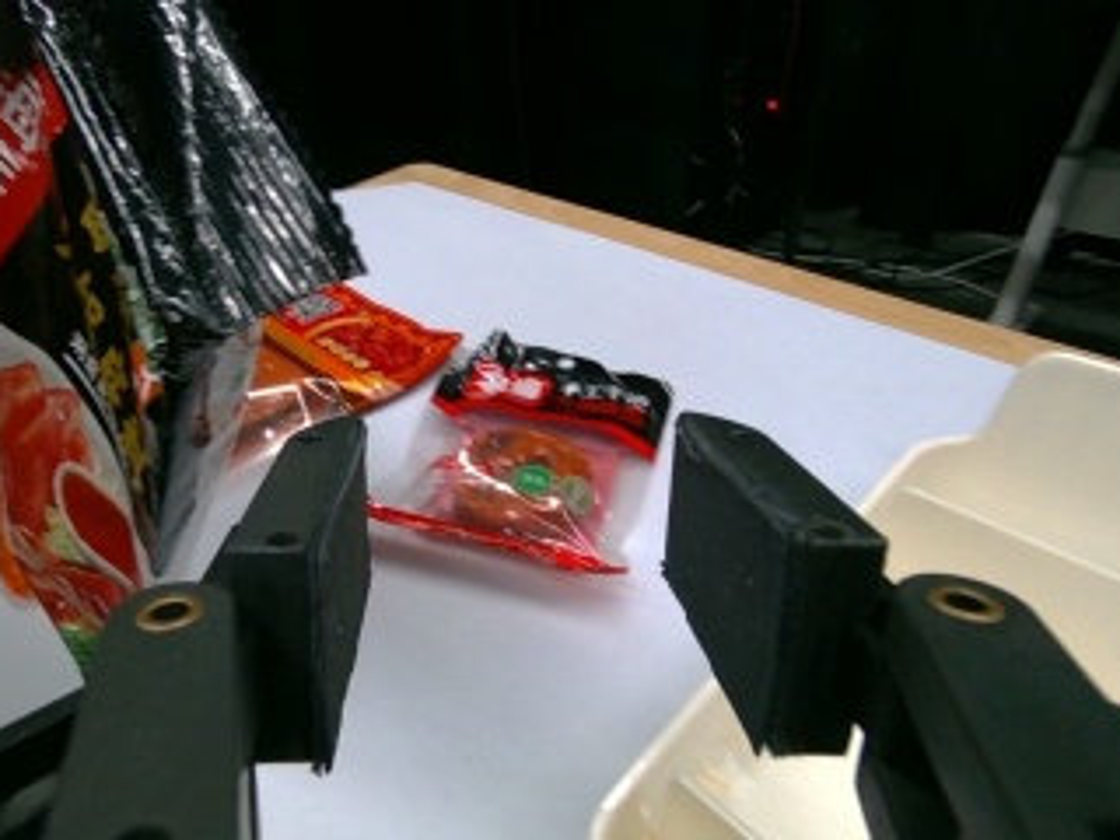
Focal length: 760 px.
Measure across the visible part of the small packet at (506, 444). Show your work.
Actual size ≈ 11.6 cm
Opposite edges: (424, 421), (643, 482)
Size in the image = √((643 - 424)² + (482 - 421)²) = 227 px
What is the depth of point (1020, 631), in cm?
6.2
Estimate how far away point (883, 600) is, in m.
0.072
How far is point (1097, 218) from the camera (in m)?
1.397
